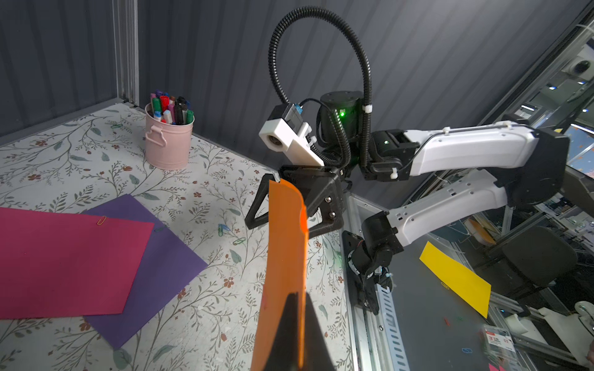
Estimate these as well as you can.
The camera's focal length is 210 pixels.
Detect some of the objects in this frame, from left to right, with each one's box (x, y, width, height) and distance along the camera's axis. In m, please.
- purple paper sheet: [83, 194, 124, 156], 0.352 m
- pink metal bucket: [145, 104, 49, 66], 0.458 m
- marker pen: [174, 102, 11, 23], 0.448 m
- yellow paper sheet: [420, 242, 71, 76], 0.649 m
- clear plastic box: [481, 325, 37, 39], 0.502 m

